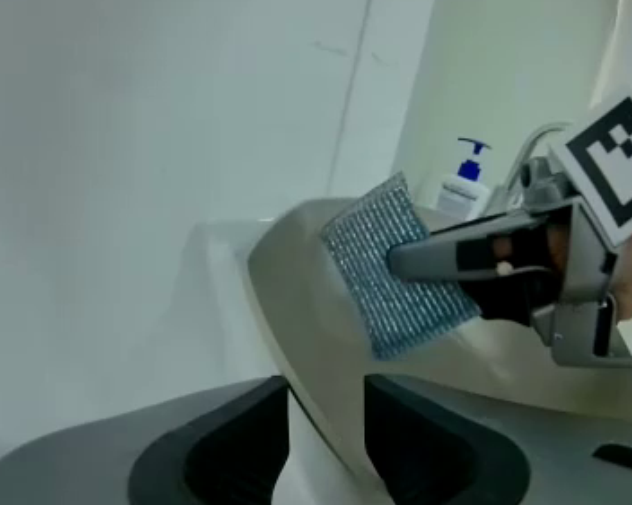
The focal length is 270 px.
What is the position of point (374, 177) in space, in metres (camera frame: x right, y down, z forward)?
(0.082, -0.106, 0.368)

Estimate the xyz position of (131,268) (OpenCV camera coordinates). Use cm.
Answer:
(-22.3, 2.1, 29.4)

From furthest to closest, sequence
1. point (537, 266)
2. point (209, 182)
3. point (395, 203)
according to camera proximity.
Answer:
point (209, 182) → point (395, 203) → point (537, 266)

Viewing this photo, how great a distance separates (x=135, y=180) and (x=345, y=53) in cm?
26.5

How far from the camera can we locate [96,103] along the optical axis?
0.632 feet

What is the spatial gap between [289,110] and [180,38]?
0.131m

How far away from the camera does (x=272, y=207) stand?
330 mm

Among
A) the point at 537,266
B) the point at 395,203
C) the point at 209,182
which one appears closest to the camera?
the point at 537,266

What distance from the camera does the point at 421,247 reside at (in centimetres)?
17.2

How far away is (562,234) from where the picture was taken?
0.385ft

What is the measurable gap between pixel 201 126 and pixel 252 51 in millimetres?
91

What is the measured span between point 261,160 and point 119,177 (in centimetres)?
15.2

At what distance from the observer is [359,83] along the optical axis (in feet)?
0.938

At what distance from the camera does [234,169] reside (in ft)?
0.934

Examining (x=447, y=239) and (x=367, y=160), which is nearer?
(x=447, y=239)

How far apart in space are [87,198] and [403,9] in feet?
1.364

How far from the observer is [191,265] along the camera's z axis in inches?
12.80

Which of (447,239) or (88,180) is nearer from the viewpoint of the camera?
(447,239)

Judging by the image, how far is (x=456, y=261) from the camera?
0.509 feet

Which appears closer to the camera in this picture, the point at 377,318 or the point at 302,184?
the point at 377,318

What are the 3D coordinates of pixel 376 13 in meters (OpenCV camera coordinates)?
(0.068, -0.272, 0.243)

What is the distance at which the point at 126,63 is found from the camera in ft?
0.613

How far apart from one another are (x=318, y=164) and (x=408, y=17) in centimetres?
22.0
